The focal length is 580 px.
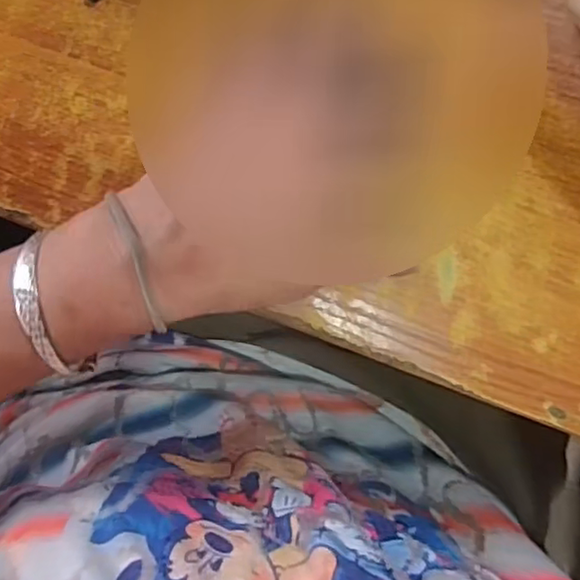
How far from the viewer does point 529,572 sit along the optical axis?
0.315 m

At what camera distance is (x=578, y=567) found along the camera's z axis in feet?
3.173

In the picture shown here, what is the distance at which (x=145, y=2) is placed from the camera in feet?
0.902

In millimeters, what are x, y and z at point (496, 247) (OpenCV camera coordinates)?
(99, -24, 310)

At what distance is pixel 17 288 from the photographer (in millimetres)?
222

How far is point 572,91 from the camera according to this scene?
12.29 inches

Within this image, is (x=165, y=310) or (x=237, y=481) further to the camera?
(x=237, y=481)

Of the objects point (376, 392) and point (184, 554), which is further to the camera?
point (376, 392)

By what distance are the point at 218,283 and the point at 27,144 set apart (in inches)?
5.13

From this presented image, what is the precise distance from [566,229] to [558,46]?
9.5 centimetres

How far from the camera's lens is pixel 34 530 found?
23.8 cm

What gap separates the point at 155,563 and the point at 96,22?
0.247 m

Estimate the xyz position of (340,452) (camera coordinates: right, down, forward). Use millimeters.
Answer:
(25, 92, 378)

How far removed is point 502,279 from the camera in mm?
311

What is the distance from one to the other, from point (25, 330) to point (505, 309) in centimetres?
22.5

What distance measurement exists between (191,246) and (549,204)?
0.620ft

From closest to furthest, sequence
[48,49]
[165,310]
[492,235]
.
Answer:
[165,310] < [48,49] < [492,235]

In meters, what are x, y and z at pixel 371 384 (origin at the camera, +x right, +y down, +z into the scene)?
(0.056, 0.066, 0.475)

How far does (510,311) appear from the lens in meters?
0.311

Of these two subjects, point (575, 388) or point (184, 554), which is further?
point (575, 388)

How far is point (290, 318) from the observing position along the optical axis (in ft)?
0.962

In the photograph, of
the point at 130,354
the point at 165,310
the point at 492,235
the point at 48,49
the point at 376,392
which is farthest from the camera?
the point at 376,392

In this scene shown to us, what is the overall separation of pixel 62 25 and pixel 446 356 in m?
0.256
